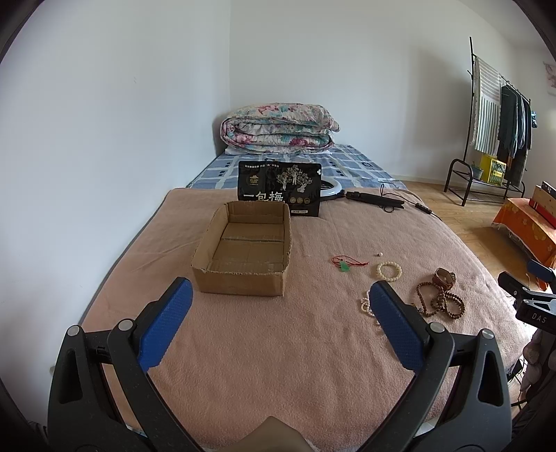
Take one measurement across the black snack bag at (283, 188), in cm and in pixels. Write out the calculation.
Real span ≈ 23.6 cm
Edges: (237, 186), (321, 190)
Span in pixels = √((321 - 237)² + (190 - 186)²) = 84 px
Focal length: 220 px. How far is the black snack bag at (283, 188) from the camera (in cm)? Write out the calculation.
Distance = focal length × real span / span in pixels = 220 × 23.6 / 84 = 61.8 cm
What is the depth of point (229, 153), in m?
1.283
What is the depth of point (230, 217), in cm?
56.6
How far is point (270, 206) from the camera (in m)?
0.550
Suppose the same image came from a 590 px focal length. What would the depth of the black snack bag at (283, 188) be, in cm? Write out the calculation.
Distance = focal length × real span / span in pixels = 590 × 23.6 / 84 = 165.8 cm
